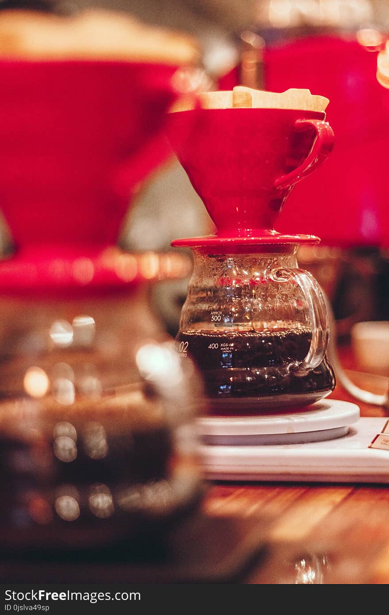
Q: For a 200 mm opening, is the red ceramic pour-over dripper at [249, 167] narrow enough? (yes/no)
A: Yes.
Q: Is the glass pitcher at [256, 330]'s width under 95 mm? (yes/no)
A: No.
